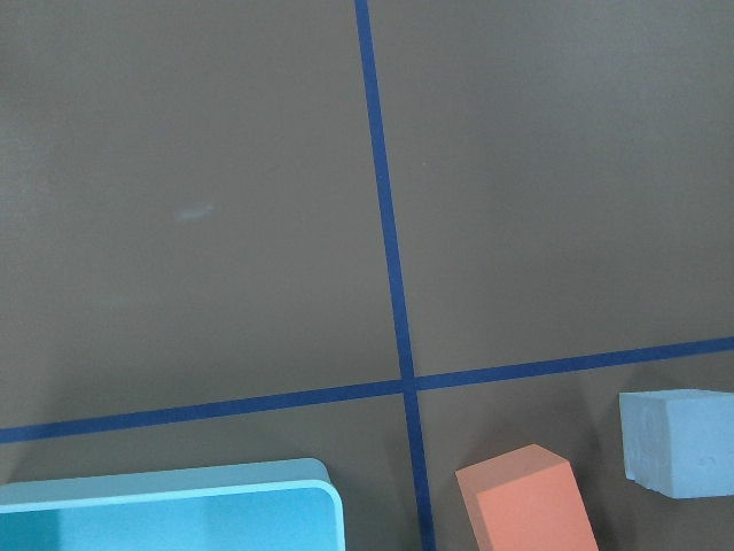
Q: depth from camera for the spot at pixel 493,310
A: 15.8 in
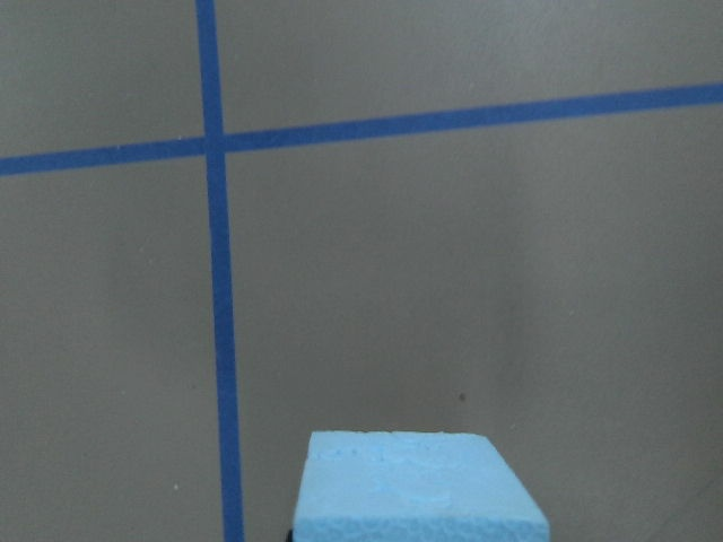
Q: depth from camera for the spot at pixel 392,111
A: 10.6 in
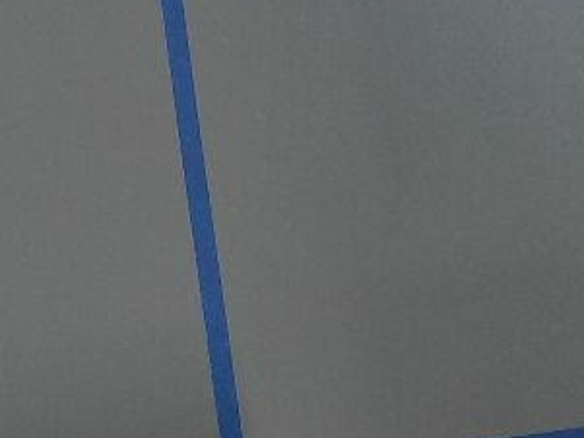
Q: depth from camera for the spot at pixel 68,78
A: 16.1 in
